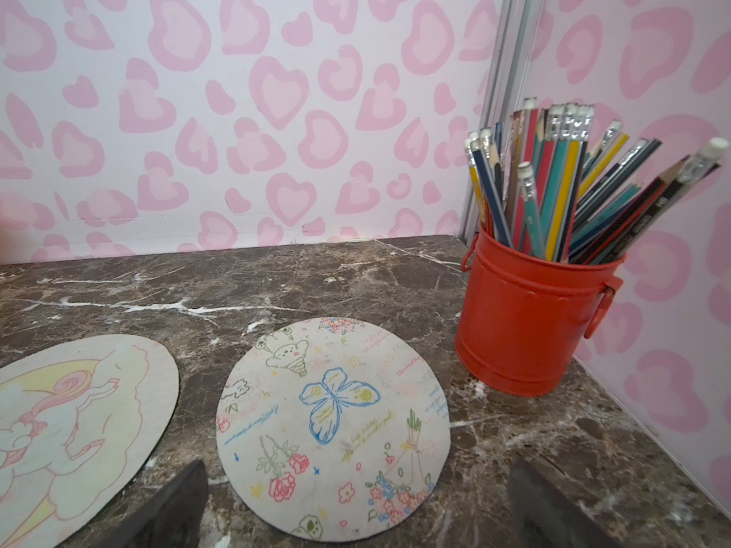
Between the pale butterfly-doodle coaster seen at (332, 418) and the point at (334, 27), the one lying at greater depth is the point at (334, 27).
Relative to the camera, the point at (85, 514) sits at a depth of 17.2 centimetres.
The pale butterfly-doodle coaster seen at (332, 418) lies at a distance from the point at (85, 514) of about 15.3 centimetres.
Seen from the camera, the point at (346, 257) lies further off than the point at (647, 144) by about 25.6 centimetres.
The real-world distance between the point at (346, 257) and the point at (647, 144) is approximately 31.8 centimetres.
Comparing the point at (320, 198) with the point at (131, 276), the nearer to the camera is the point at (131, 276).
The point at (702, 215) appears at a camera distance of 25.2 centimetres.
